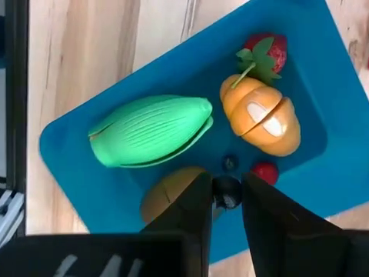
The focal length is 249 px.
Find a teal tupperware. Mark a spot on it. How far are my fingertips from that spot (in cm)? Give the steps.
Where the fingertips would meet: pixel (229, 181), depth ≈ 10.9 cm
Teal tupperware: pixel (339, 115), depth ≈ 16.8 cm
Forward = object depth - fingertip depth = 16.8 - 10.9 = 5.9 cm
Right of the fingertips ≈ 8.0 cm
Down from the fingertips ≈ -3.4 cm
Straight-line distance = √(forward² + right² + down²) = √(5.9² + 8.0² + (-3.4)²) = 10.5 cm
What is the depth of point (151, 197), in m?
0.179
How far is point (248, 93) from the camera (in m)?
0.171
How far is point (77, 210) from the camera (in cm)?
16.6
